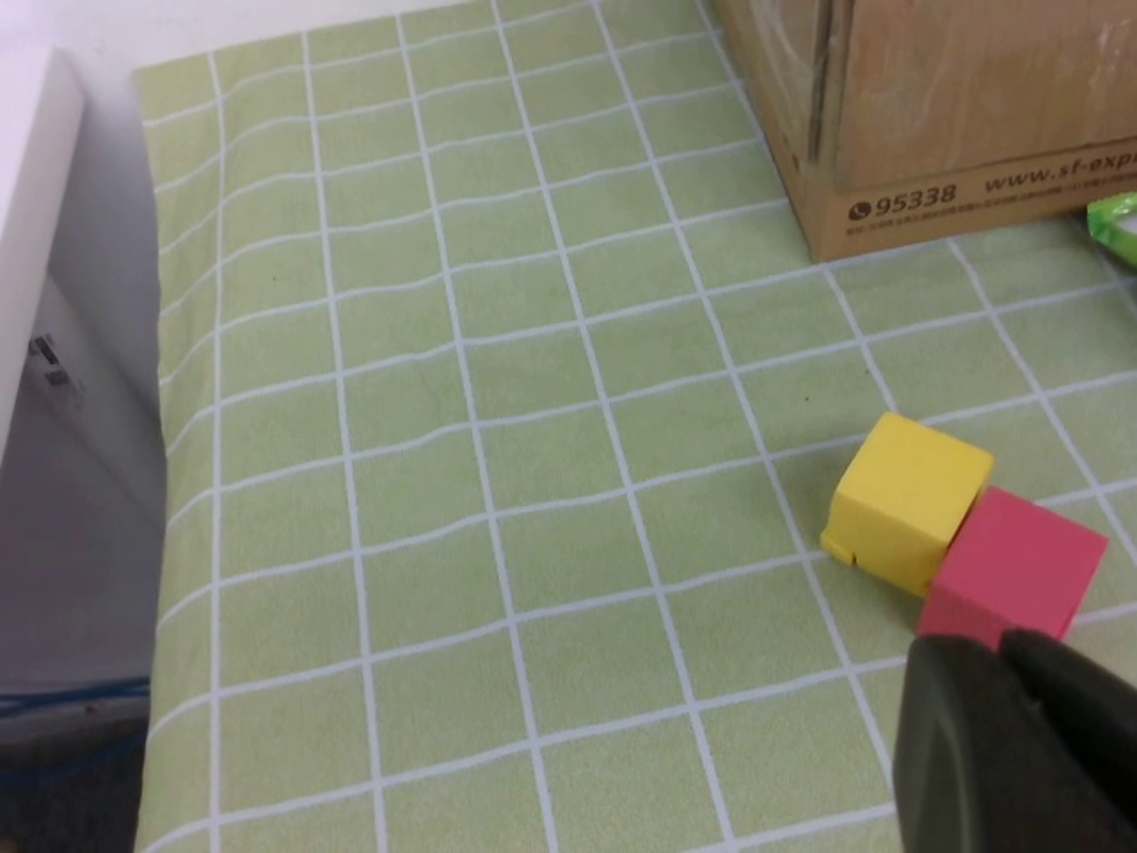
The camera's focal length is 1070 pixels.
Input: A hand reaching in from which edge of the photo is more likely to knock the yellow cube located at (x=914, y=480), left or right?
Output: Right
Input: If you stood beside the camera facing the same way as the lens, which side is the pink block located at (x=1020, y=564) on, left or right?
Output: Right
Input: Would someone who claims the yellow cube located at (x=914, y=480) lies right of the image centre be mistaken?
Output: No
